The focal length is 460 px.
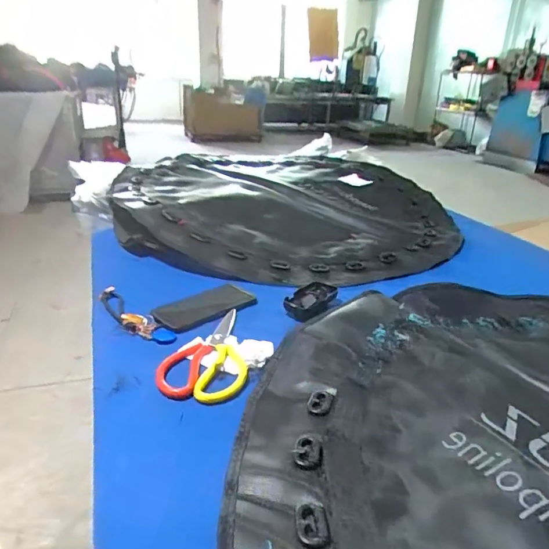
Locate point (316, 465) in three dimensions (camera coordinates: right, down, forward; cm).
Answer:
(4.1, 18.6, 44.5)

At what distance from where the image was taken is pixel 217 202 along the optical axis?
106.6cm

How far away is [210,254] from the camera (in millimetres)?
902

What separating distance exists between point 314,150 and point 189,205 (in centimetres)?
83.8

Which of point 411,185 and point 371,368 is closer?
point 371,368

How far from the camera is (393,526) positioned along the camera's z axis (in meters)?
0.380

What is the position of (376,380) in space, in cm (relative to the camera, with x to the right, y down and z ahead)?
(12.6, 13.1, 56.2)

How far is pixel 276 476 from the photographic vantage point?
0.438 meters

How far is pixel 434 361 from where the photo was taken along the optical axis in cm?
58.4

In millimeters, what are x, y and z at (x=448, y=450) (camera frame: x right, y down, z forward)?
(173, 175, 455)

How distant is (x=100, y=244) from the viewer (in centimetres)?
107.9

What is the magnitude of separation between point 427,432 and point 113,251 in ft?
2.719

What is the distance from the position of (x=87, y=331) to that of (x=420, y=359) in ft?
7.340

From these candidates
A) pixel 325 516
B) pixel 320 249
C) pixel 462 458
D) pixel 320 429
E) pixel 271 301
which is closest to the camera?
pixel 325 516

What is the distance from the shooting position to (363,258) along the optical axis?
3.185 ft

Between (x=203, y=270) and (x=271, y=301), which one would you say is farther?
(x=203, y=270)

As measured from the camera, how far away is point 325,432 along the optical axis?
1.589ft

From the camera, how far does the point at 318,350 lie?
62.6 centimetres

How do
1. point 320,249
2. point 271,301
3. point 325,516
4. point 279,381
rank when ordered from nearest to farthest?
1. point 325,516
2. point 279,381
3. point 271,301
4. point 320,249

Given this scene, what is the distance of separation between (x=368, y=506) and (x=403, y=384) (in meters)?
0.182

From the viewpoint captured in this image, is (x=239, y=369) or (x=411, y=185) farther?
(x=411, y=185)

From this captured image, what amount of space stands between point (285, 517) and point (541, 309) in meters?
0.604

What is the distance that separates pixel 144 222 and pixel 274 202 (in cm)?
38.9
